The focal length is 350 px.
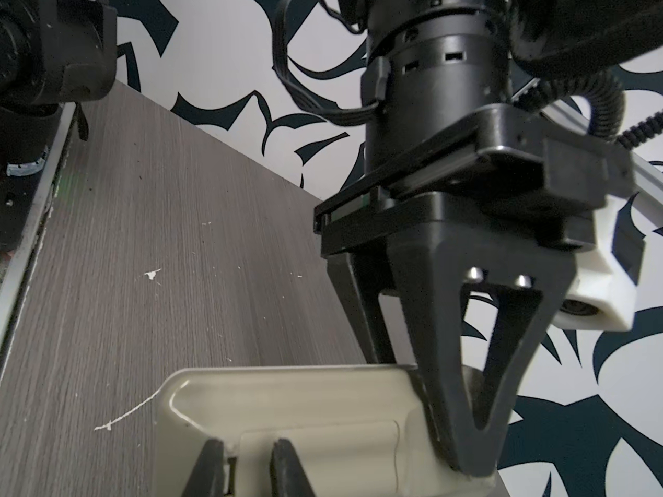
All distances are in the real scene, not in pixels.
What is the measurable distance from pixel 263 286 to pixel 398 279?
0.344m

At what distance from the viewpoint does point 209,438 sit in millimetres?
84

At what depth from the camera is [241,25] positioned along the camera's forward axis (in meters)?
0.557

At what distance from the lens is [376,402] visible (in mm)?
116

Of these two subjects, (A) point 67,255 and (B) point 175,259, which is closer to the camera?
(A) point 67,255

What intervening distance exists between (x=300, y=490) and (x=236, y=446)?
0.021 metres

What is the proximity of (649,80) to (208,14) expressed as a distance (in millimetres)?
734

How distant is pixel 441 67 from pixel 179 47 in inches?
21.65

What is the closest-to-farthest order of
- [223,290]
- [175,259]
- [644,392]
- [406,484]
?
1. [406,484]
2. [175,259]
3. [223,290]
4. [644,392]

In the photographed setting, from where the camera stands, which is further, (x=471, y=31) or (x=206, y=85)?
(x=206, y=85)

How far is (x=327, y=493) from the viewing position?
0.098m

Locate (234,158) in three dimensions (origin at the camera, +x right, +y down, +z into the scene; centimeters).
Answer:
(-17.2, -14.6, 59.4)

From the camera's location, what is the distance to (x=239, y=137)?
0.685 meters

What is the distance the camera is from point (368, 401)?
0.375 ft

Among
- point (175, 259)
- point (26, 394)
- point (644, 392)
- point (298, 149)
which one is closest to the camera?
point (26, 394)

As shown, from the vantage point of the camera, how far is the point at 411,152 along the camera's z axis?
0.123 m

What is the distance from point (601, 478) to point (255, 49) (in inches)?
31.95

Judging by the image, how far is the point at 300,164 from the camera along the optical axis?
0.787 meters

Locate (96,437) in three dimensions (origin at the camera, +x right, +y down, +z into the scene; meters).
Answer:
(-0.159, 0.122, 0.209)

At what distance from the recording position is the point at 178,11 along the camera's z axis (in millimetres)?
508

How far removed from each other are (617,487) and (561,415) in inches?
3.79

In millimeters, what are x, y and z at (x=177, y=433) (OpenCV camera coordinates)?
(-39, 44, 81)

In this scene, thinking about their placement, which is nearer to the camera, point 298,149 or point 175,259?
point 175,259
